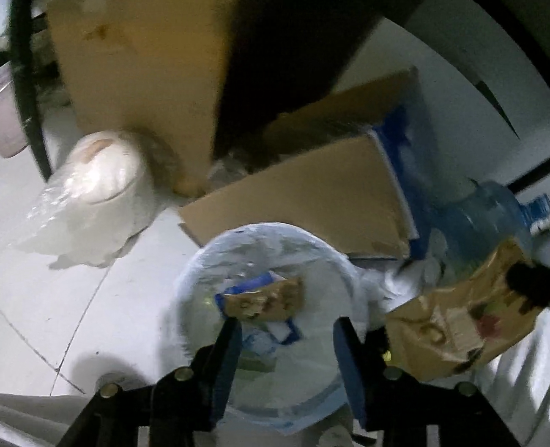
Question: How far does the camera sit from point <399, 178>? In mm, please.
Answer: 228 mm.

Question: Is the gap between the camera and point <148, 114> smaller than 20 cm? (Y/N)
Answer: N

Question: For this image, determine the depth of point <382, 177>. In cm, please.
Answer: 22.0 cm from the camera.

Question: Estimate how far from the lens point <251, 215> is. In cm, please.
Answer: About 36.8 cm.

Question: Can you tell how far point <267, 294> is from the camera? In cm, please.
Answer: Point <267, 294> sits about 38.9 cm away.

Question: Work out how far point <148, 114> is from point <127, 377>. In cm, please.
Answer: My estimate is 50.3 cm.

